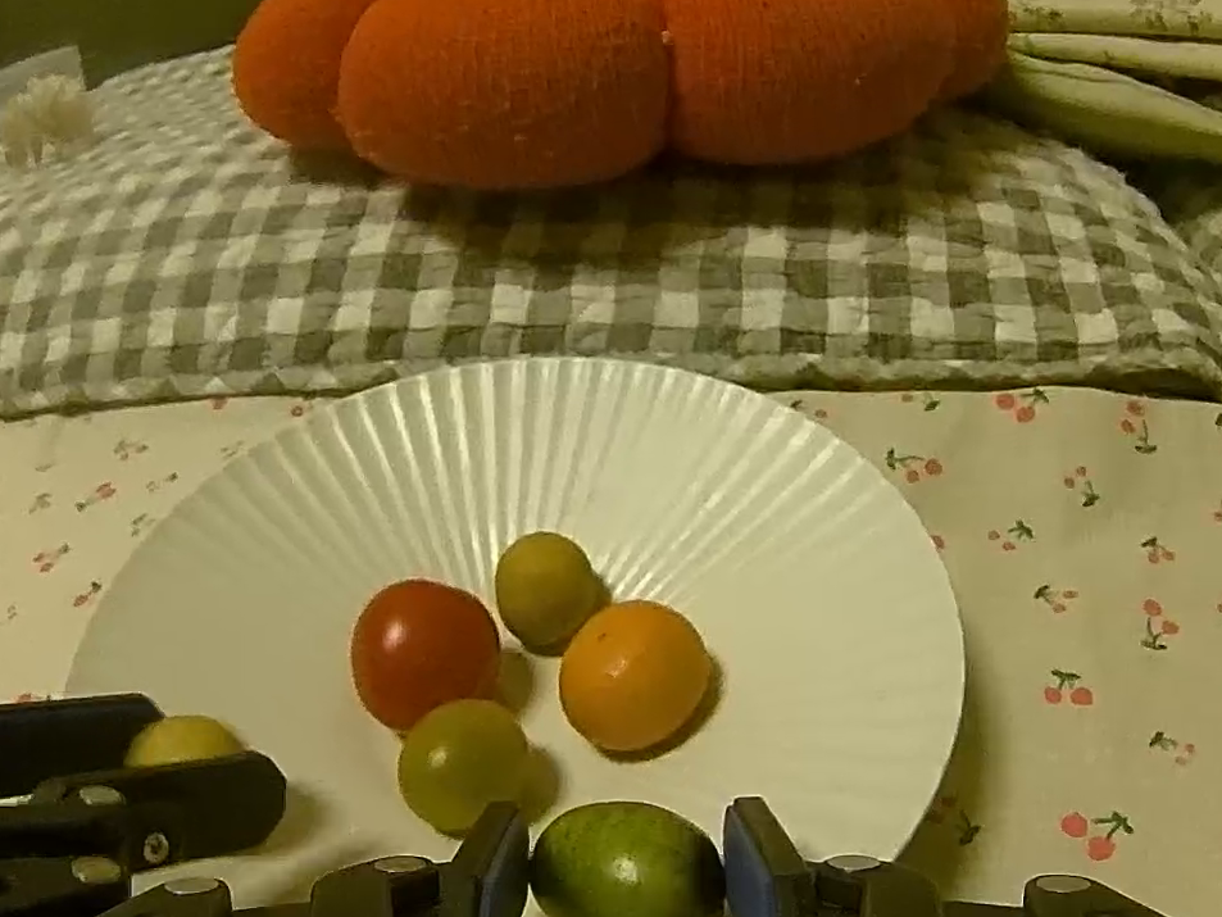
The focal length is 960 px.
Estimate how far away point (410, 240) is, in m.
0.351
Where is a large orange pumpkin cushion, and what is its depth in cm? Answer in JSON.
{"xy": [558, 45], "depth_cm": 28.9}
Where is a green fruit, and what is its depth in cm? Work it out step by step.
Location: (466, 757)
Edges: (402, 797), (521, 728)
Size in the image = √((521 − 402)² + (797 − 728)²) = 138 px
Actual size ≈ 3.0 cm
Depth = focal length × actual size ÷ size in the image = 960 × 3.0 ÷ 138 = 20.9 cm
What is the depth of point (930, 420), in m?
0.300
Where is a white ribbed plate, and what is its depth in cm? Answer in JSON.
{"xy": [700, 496], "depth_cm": 26.0}
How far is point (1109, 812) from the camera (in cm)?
20.3
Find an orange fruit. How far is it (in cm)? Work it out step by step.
Location: (636, 664)
Edges: (577, 731), (688, 621)
Size in the image = √((688 − 577)² + (731 − 621)²) = 156 px
Actual size ≈ 3.6 cm
Depth = focal length × actual size ÷ size in the image = 960 × 3.6 ÷ 156 = 22.2 cm
